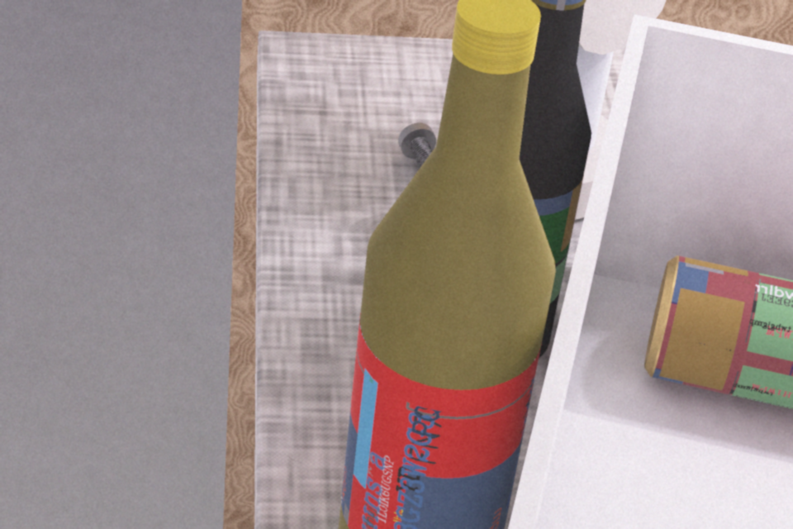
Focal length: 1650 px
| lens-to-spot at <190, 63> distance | 96.5 inches. |
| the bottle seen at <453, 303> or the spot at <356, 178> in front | The bottle seen at <453, 303>. |
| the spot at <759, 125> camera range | 34.1 inches. |
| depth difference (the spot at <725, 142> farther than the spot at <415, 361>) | 8.9 inches. |
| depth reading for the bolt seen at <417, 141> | 39.9 inches. |
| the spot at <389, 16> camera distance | 53.3 inches. |
